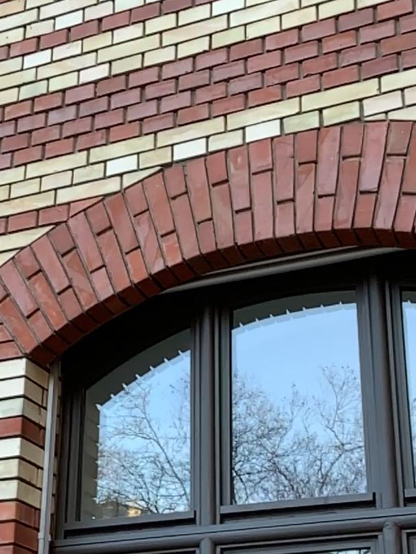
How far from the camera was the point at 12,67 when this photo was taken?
425cm

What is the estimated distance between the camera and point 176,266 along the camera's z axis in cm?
355

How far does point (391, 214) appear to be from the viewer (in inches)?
131

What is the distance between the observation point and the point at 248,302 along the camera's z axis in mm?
3740

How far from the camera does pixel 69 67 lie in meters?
4.14

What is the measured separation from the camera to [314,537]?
10.7 ft

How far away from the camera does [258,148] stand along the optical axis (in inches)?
142

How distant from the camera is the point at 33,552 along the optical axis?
11.2ft

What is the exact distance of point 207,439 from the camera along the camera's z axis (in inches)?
139
